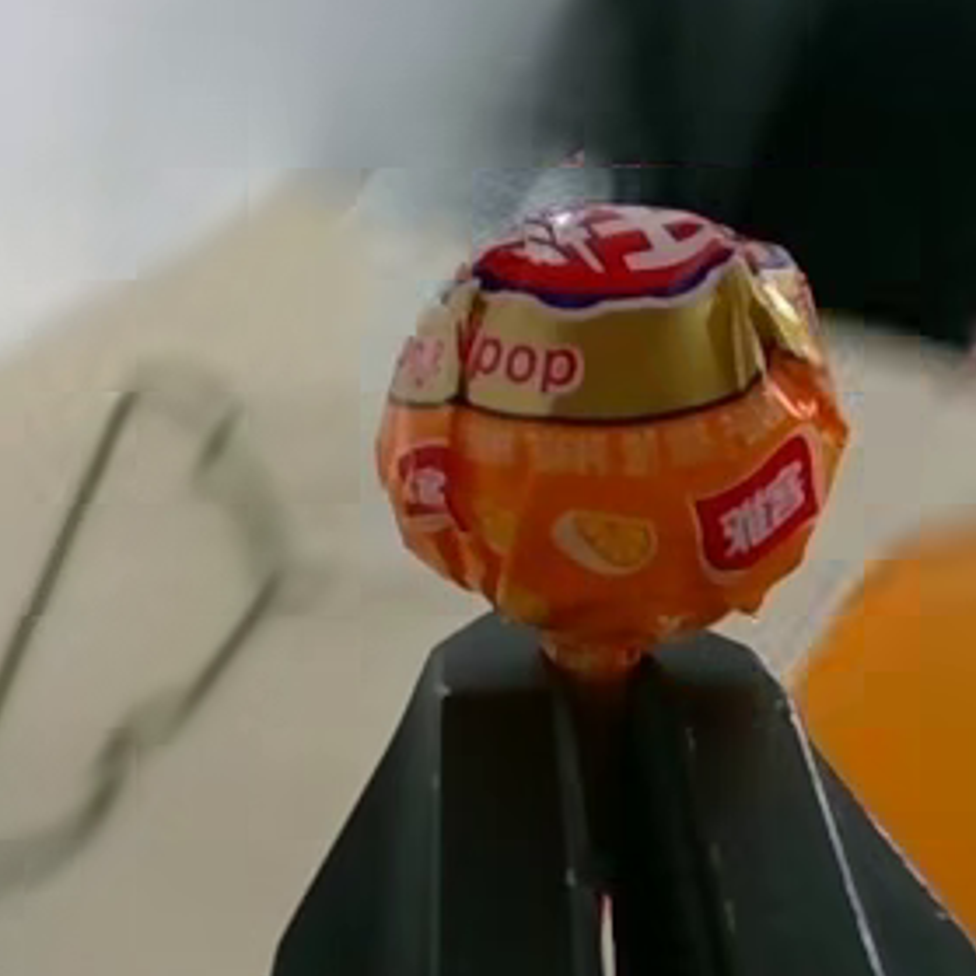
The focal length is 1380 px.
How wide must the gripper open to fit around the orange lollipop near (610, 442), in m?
0.026 m
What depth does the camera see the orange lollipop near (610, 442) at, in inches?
3.0 in
